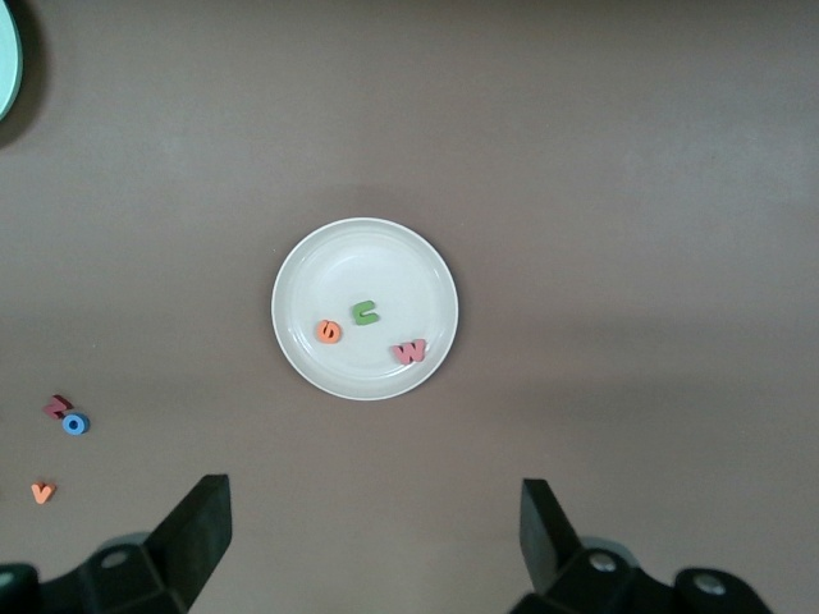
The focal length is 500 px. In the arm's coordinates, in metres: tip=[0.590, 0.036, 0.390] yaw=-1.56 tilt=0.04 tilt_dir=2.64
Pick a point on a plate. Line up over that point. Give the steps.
Plate: at (356, 261)
Spot straight below the gripper: (406, 310)
Gap right in the picture ≈ -0.053 m
Gap up in the picture ≈ 0.055 m
Picture right, in the arm's axes = (cos(yaw), sin(yaw)) = (cos(-1.56), sin(-1.56)) = (0.011, -1.000)
Picture up, in the arm's axes = (-sin(yaw), cos(yaw)) = (1.000, 0.011)
Move = gap right × picture right + gap up × picture up = -0.053 × (0.011, -1.000) + 0.055 × (1.000, 0.011) = (0.054, 0.054) m
Target = tip + move = (0.590, 0.036) + (0.054, 0.054) = (0.644, 0.090) m
Distance to move = √(0.054² + 0.054²) = 0.076 m
Lined up before the move (within 0.02 m)? 0.076 ≥ 0.02, so no
